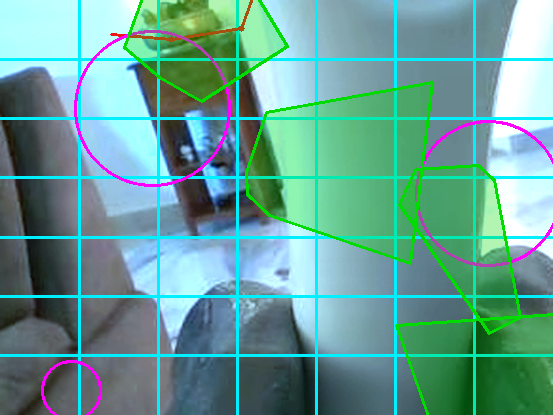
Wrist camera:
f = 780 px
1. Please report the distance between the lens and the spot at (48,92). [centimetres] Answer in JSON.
{"answer_cm": 105.0}
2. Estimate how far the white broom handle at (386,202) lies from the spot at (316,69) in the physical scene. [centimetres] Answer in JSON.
{"answer_cm": 1.4}
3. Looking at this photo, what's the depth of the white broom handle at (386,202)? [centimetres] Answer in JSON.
{"answer_cm": 7.1}
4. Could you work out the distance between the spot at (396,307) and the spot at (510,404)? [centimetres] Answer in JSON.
{"answer_cm": 1.5}
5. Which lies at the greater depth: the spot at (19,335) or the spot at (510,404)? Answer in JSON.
{"answer": "spot at (19,335)"}
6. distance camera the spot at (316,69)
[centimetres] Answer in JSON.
{"answer_cm": 6.8}
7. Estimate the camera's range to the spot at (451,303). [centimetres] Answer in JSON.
{"answer_cm": 7.9}
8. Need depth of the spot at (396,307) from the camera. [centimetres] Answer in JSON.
{"answer_cm": 7.6}
